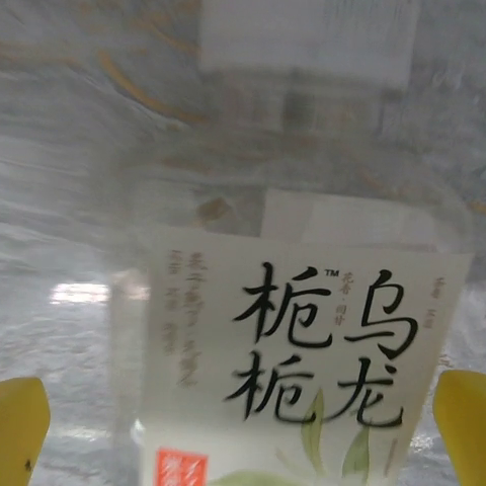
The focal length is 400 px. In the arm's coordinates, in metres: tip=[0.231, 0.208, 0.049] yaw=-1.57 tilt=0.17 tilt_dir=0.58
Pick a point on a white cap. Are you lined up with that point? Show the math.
White cap: at (307, 41)
Where the gripper would land: (241, 393)
Error right in the picture ≈ 0.016 m
Error up in the picture ≈ 0.080 m
Picture right, in the arm's axes = (cos(yaw), sin(yaw)) = (cos(-1.57), sin(-1.57)) = (0.001, -1.000)
Picture up, in the arm's axes = (-sin(yaw), cos(yaw)) = (1.000, 0.001)
Move = error right × picture right + error up × picture up = 0.016 × (0.001, -1.000) + 0.080 × (1.000, 0.001) = (0.080, -0.016) m
Target = tip + move = (0.231, 0.208) + (0.080, -0.016) = (0.311, 0.192) m
Length of the move = √(0.080² + (-0.016)²) = 0.082 m
Lined up (within 0.02 m)? 0.082 ≥ 0.02, so no
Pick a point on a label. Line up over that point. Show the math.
Label: at (307, 334)
Where the gripper would land: (241, 393)
Error right in the picture ≈ 0.014 m
Error up in the picture ≈ 0.025 m
Picture right, in the arm's axes = (cos(yaw), sin(yaw)) = (cos(-1.57), sin(-1.57)) = (0.001, -1.000)
Picture up, in the arm's axes = (-sin(yaw), cos(yaw)) = (1.000, 0.001)
Move = error right × picture right + error up × picture up = 0.014 × (0.001, -1.000) + 0.025 × (1.000, 0.001) = (0.025, -0.014) m
Target = tip + move = (0.231, 0.208) + (0.025, -0.014) = (0.256, 0.194) m
Length of the move = √(0.025² + (-0.014)²) = 0.029 m
Lined up already (within 0.02 m)? 0.029 ≥ 0.02, so no
